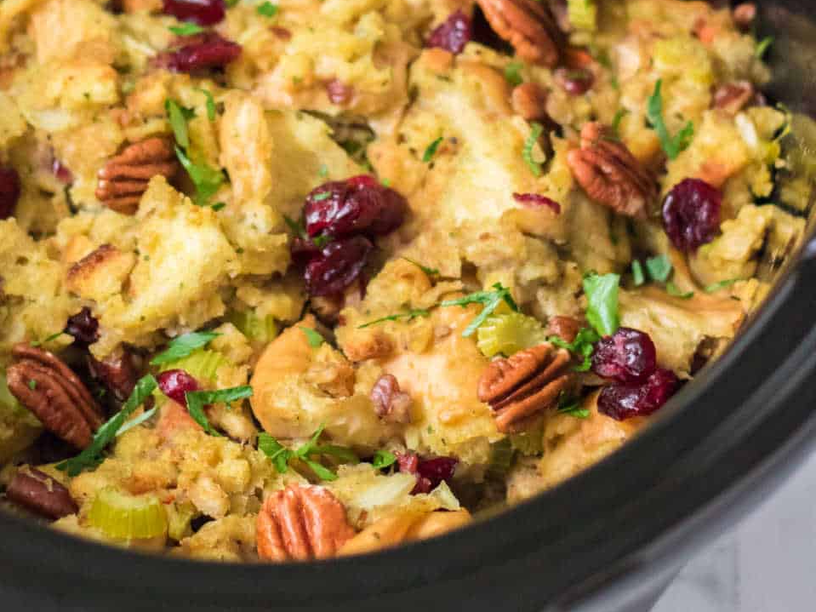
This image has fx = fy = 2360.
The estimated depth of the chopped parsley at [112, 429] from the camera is 47cm.
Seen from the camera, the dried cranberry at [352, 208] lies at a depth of 49cm.
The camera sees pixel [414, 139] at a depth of 50cm.
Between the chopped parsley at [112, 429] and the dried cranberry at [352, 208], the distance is 7cm.
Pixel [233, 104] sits 50cm from the camera.
